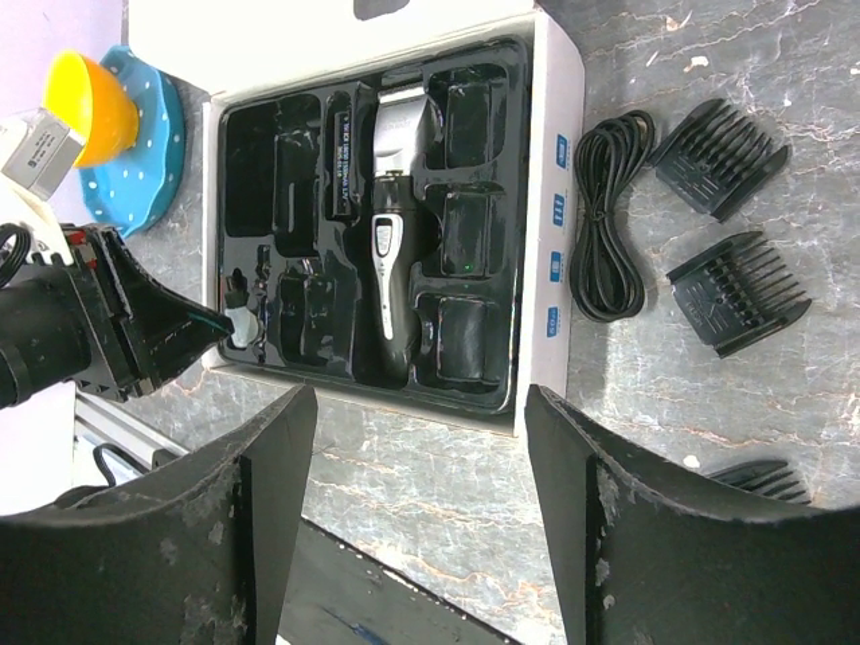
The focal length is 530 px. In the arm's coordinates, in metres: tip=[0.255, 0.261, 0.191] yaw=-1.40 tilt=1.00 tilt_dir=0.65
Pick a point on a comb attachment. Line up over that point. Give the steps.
Comb attachment: at (715, 160)
Where the gripper would land: (607, 356)
Offset right in the image ~ 0.055 m
Offset up in the image ~ 0.097 m
Image right, in the arm's axes = (cos(yaw), sin(yaw)) = (cos(-1.40), sin(-1.40)) = (0.170, -0.985)
Image up, in the arm's axes = (-sin(yaw), cos(yaw)) = (0.985, 0.170)
Move = offset right * image right + offset up * image up = 0.055 * (0.170, -0.985) + 0.097 * (0.985, 0.170) = (0.105, -0.038) m
Goal = tip + move = (0.255, 0.261) + (0.105, -0.038) = (0.360, 0.223) m
Distance to move = sqrt(0.105**2 + (-0.038)**2) = 0.112 m
Lined up to begin with (within 0.02 m)? 0.112 >= 0.02, so no
